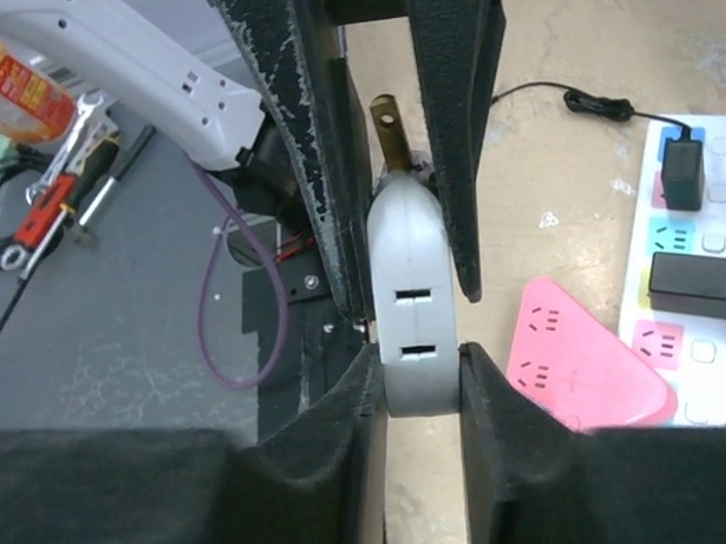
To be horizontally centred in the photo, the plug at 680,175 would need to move left.
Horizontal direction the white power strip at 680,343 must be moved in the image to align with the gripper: left.
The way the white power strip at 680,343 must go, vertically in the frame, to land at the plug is up.
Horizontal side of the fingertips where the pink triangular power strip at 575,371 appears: right
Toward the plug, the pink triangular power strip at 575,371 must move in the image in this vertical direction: up.
